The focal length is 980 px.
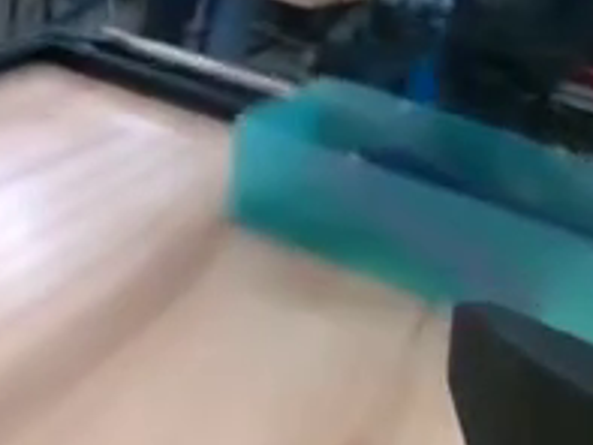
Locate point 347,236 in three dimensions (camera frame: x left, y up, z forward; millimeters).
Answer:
(-27, -8, 595)

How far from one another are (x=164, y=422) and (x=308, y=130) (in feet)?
1.235

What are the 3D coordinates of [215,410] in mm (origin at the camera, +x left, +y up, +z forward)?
(38, -84, 442)

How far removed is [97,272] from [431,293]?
19.4 centimetres

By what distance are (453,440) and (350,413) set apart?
49 millimetres

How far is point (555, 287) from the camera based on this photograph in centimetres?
56.2

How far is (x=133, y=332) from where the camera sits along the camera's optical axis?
0.481 m

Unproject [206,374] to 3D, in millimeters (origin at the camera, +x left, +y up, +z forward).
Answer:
(45, -72, 467)

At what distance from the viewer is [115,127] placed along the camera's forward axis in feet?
2.489

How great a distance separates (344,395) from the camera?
19.20 inches

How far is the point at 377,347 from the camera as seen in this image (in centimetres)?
54.5

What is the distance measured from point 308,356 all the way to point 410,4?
0.218 meters

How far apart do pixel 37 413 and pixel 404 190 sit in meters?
0.260

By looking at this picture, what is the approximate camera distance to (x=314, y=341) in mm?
531

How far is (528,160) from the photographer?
0.738 m

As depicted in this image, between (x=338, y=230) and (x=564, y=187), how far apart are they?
0.696 ft

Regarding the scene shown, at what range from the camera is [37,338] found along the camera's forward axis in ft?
1.473

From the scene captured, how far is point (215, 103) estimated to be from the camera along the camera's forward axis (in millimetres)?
842
